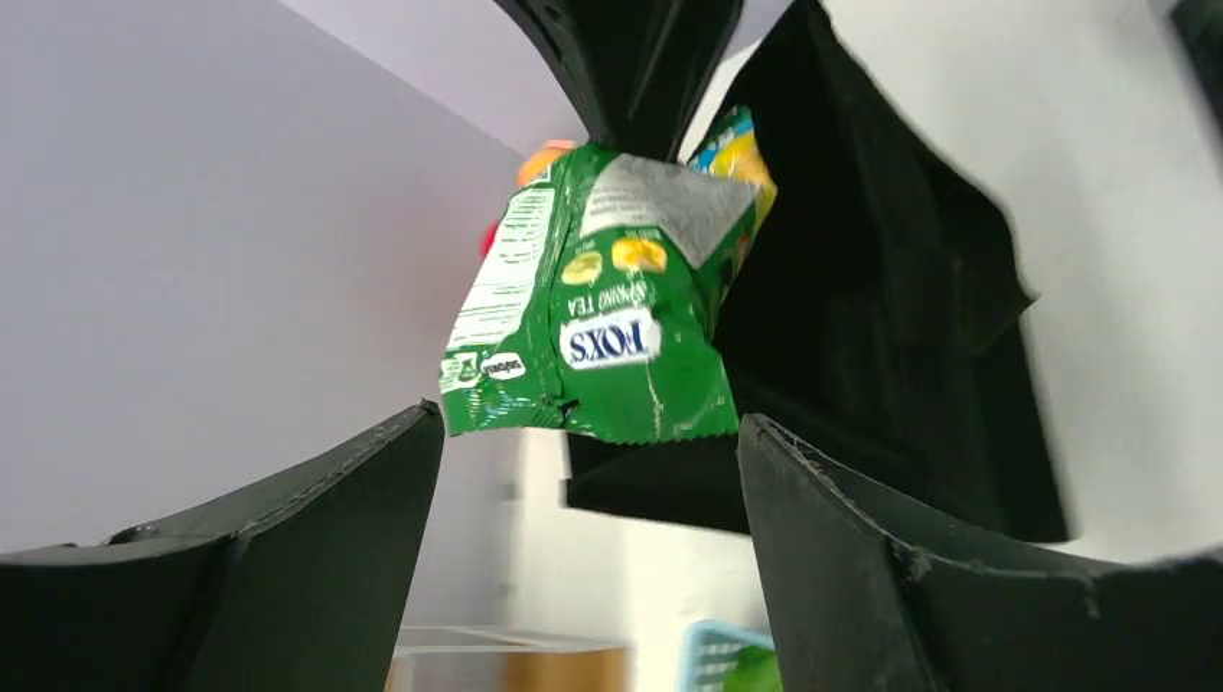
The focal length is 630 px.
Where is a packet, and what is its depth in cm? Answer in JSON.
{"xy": [606, 309], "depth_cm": 18.5}
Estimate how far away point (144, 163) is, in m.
0.612
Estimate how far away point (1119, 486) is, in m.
0.396
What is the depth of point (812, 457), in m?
0.112
